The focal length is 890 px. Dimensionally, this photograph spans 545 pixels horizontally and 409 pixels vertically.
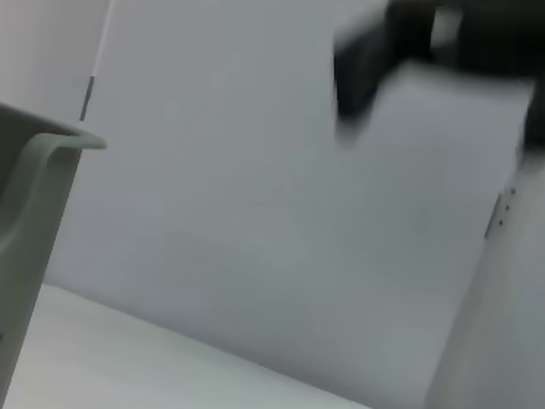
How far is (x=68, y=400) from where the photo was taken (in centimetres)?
58.5

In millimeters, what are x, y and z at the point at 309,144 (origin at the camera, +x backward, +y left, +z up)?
(-821, -34, 55)

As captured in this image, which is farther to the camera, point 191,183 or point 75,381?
point 191,183

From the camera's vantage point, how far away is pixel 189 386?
0.688 meters

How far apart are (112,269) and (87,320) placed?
0.282ft

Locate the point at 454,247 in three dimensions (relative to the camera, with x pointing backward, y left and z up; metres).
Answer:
(-0.802, -0.163, -0.038)

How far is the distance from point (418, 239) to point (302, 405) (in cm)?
18.8

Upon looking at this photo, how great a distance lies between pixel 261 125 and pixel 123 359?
257 millimetres

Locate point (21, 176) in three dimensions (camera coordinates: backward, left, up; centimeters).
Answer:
(-28.0, 7.9, 0.9)

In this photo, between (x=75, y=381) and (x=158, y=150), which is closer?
(x=75, y=381)

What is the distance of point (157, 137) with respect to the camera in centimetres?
84.6

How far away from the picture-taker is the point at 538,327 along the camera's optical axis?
795 millimetres

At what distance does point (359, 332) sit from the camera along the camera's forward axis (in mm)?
817

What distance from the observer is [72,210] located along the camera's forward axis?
2.828 ft

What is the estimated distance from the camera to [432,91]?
801 millimetres

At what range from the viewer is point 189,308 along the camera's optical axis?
0.845 m

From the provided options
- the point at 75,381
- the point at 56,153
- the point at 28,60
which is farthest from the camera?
the point at 28,60

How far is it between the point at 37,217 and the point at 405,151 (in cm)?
54.1

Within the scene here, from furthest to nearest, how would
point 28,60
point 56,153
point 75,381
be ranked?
1. point 28,60
2. point 75,381
3. point 56,153

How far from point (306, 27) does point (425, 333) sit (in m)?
0.296

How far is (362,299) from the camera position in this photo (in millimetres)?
816

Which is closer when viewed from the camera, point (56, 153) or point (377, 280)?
point (56, 153)

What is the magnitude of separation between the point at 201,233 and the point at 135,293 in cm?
8.9
